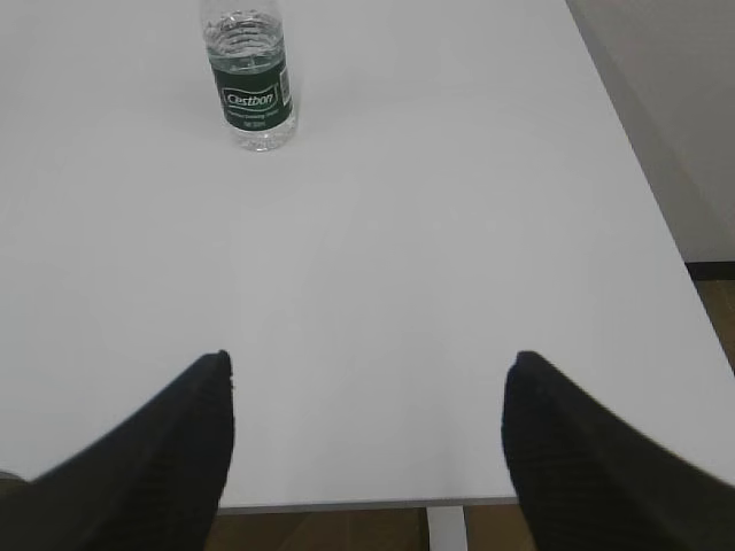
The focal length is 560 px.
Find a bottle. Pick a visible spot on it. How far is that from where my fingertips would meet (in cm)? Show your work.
Where the fingertips would meet: at (364, 373), depth ~ 12.1 cm
Bottle: at (250, 78), depth ~ 40.0 cm
Forward = object depth - fingertip depth = 40.0 - 12.1 = 27.9 cm
Right of the fingertips ~ -8.3 cm
Down from the fingertips ~ -15.0 cm
Straight-line distance = sqrt(forward**2 + right**2 + down**2) = sqrt(27.9**2 + (-8.3)**2 + (-15.0)**2) = 32.7 cm
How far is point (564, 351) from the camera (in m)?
0.354
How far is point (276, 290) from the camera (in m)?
0.380
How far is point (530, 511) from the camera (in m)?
0.104
